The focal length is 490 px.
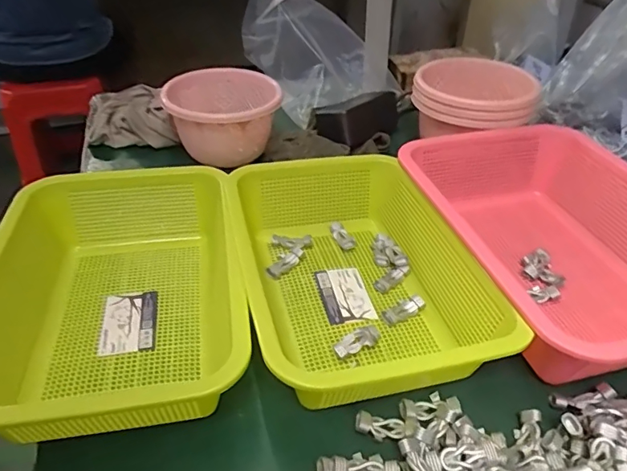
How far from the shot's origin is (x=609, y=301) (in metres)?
0.47

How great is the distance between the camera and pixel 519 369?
0.39 metres

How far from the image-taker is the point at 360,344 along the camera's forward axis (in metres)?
0.40

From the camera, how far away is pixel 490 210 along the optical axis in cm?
54.4

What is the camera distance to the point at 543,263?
0.48 m

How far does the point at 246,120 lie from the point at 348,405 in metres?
0.35

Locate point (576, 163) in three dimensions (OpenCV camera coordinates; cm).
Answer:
(29.6, -8.1, 54.9)

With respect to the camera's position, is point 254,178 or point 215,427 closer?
point 215,427

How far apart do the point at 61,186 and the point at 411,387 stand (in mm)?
360

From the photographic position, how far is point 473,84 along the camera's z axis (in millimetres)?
612

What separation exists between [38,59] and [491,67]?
3.926 ft

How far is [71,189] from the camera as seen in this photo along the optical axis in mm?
461

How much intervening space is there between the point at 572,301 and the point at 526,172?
179mm

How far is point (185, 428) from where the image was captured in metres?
0.34

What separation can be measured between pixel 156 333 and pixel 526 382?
0.30 metres

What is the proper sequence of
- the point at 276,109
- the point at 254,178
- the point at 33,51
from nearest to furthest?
the point at 254,178, the point at 276,109, the point at 33,51

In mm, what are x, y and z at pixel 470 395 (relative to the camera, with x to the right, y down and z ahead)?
(122, 125, 380)

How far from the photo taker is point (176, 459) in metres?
0.33

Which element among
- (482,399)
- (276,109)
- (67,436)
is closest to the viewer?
(67,436)

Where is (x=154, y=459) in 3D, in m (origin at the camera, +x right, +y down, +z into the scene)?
(-0.107, 0.151, 0.329)

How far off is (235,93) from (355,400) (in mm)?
448

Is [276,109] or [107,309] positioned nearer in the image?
[107,309]
